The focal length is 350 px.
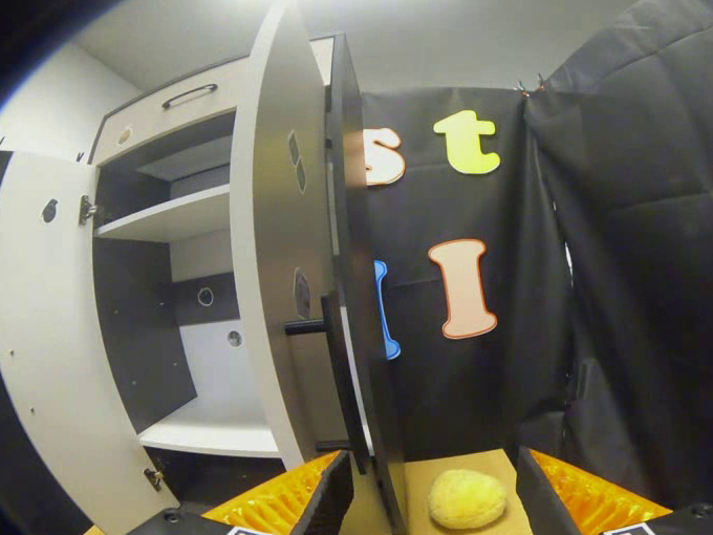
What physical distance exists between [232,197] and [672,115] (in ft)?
2.432

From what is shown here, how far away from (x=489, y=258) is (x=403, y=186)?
349 millimetres

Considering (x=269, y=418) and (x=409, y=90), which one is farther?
(x=409, y=90)

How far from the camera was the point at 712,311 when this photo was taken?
32.2 cm

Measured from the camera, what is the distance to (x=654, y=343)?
0.482 m

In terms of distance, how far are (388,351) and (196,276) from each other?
53.1 cm

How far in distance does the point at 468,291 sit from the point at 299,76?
784mm

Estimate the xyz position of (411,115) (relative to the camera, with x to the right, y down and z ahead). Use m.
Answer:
(0.149, -0.576, 1.005)

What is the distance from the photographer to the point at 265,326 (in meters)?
0.167

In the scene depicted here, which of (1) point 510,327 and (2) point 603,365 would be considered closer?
(2) point 603,365

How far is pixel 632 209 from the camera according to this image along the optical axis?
52.6 centimetres

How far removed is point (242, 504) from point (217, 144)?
2.078ft

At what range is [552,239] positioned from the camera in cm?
83.8

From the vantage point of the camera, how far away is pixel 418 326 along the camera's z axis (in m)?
0.902

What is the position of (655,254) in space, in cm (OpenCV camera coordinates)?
(58.0, -5.8, 47.0)

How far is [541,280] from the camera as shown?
850 millimetres

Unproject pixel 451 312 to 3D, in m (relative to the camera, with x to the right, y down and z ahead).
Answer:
(0.264, 0.140, 0.900)

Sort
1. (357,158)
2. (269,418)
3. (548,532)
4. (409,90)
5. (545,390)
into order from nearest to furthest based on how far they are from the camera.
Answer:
(548,532) < (269,418) < (357,158) < (545,390) < (409,90)

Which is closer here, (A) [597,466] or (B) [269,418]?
(B) [269,418]

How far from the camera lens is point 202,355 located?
73.1 cm

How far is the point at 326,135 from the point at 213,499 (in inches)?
34.03

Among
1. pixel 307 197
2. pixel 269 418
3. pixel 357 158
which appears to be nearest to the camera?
pixel 269 418

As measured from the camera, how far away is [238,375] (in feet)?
2.375
